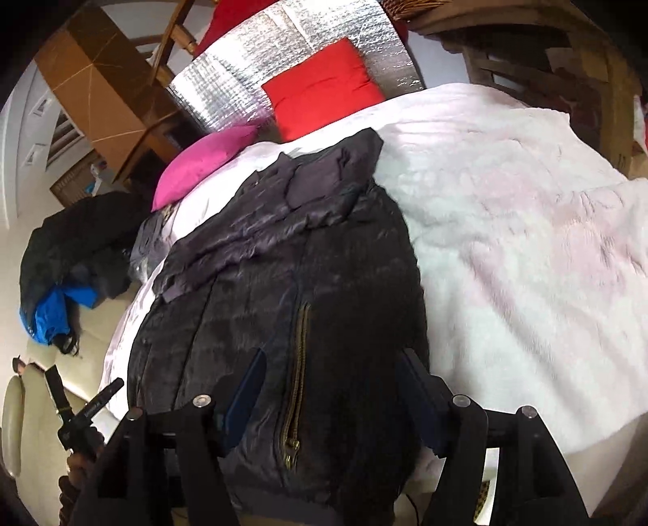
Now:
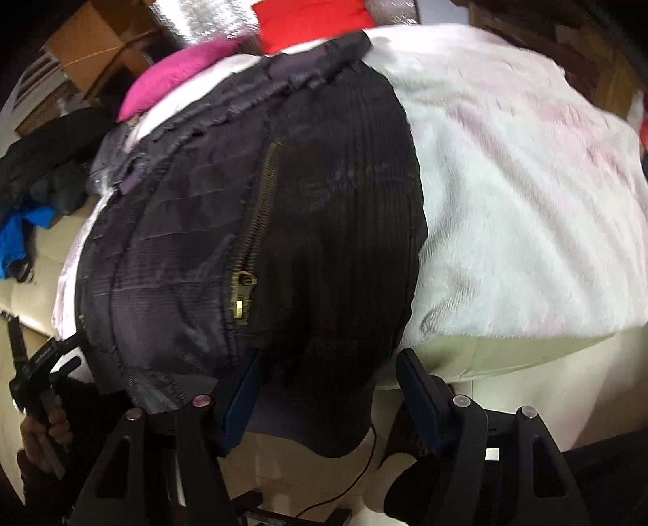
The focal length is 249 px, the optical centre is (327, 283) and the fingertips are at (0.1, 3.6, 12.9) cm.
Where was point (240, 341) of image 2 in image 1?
[292, 482]
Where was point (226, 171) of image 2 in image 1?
[263, 327]
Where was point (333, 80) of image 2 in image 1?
[349, 214]
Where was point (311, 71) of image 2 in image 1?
[327, 207]
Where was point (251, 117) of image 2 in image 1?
[278, 257]
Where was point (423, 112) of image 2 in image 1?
[437, 258]
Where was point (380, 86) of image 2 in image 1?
[394, 225]
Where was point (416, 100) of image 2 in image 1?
[429, 243]
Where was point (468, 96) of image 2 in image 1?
[480, 236]
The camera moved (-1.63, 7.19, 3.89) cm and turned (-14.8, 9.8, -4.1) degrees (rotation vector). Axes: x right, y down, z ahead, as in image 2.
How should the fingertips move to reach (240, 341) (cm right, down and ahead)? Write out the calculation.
Match in image 1: (292, 482)
Lens distortion: too large to triangulate
Depth by eye ≈ 12.7 cm
Right of the camera ≈ -4.8 cm
Down from the camera ≈ 3.2 cm
From the fingertips = (right, down, depth) − fingertips = (-4.8, 3.2, 12.7) − (0.1, 3.6, 12.9) = (-4.9, -0.4, -0.2) cm
If I closed now, would that point be between the fingertips? maybe
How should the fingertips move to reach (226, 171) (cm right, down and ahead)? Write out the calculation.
Match in image 1: (263, 327)
Lens distortion: too large to triangulate
Depth by eye ≈ 17.4 cm
Right of the camera ≈ -8.2 cm
Down from the camera ≈ -9.0 cm
From the fingertips = (right, down, depth) − fingertips = (-8.2, -9.0, 17.4) − (0.1, 3.6, 12.9) = (-8.3, -12.6, 4.5) cm
If I closed now, would that point be between the fingertips? no
